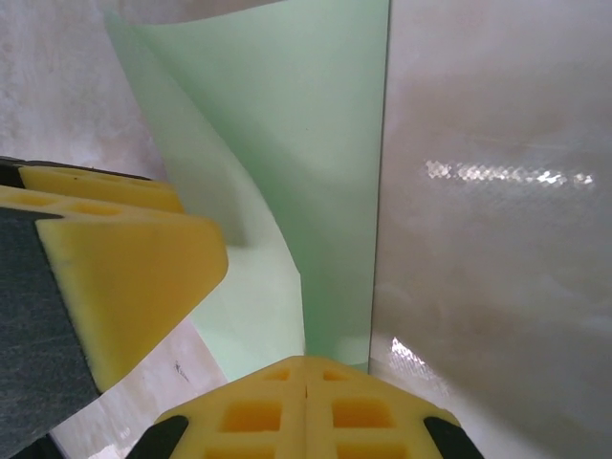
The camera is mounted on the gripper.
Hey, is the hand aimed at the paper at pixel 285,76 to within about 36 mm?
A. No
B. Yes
A. No
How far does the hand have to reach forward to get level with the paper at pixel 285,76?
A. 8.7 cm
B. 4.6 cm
B. 4.6 cm
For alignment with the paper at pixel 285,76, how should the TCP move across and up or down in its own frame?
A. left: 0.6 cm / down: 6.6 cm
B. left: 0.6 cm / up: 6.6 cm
B. left: 0.6 cm / up: 6.6 cm
